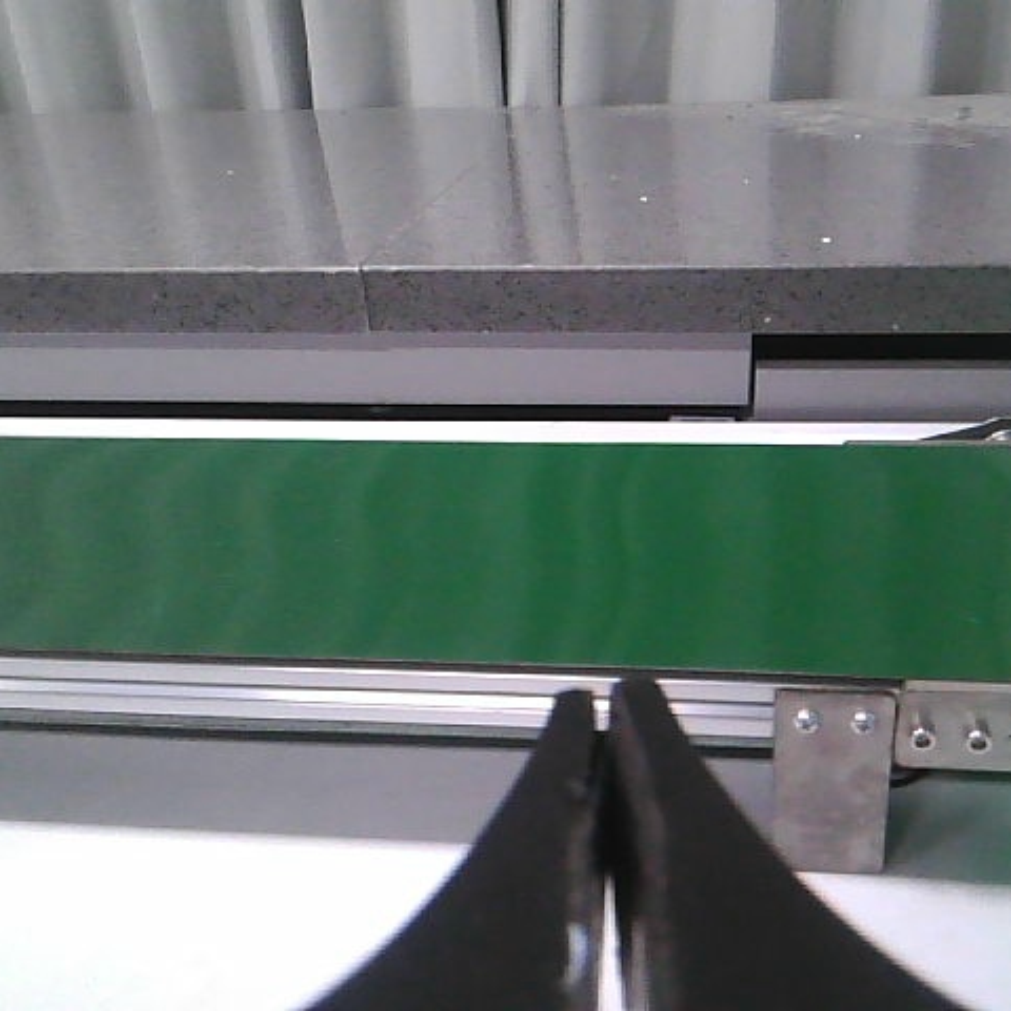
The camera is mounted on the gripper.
**Could a parallel gripper set to 8 cm close around the metal bracket at (837, 778)?**
Yes.

